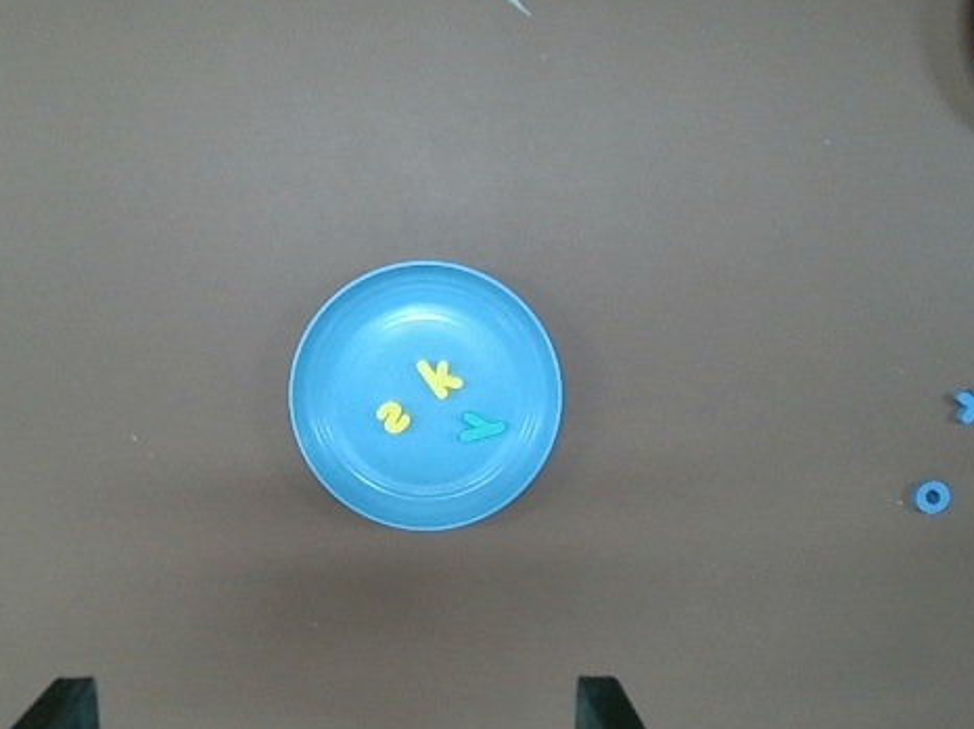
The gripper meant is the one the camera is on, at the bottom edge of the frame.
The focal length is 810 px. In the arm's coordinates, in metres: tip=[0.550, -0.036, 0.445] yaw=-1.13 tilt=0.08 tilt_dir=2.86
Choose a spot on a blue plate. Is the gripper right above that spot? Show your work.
Blue plate: at (423, 391)
Spot straight below the gripper: (407, 386)
Offset right in the picture ≈ 0.012 m
Offset up in the picture ≈ -0.005 m
Picture right, in the arm's axes = (cos(yaw), sin(yaw)) = (cos(-1.13), sin(-1.13)) = (0.427, -0.904)
Picture up, in the arm's axes = (-sin(yaw), cos(yaw)) = (0.904, 0.427)
Move = offset right × picture right + offset up × picture up = 0.012 × (0.427, -0.904) + (-0.005) × (0.904, 0.427) = (0.001, -0.013) m
Goal = tip + move = (0.550, -0.036) + (0.001, -0.013) = (0.551, -0.049) m
Length of the move = √(0.001² + (-0.013)²) = 0.013 m
Lined up (within 0.02 m)? 0.013 < 0.02, so yes
